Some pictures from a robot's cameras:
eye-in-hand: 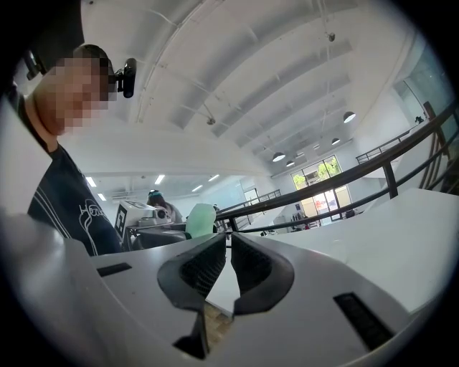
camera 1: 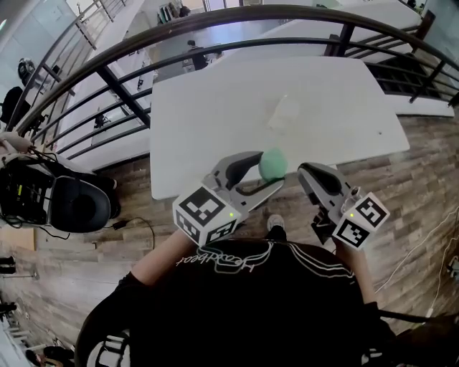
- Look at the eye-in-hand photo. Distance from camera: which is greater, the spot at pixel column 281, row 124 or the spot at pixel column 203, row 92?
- The spot at pixel column 281, row 124
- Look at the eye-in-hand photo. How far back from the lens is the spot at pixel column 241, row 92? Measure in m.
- 2.20 m
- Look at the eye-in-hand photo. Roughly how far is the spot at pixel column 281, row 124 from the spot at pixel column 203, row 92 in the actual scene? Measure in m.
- 3.10 m
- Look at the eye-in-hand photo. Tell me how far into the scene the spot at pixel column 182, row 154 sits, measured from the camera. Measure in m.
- 2.86 m
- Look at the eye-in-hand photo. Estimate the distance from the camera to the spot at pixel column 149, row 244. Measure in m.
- 0.13 m
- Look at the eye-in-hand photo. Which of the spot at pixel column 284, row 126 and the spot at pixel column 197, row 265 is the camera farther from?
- The spot at pixel column 284, row 126
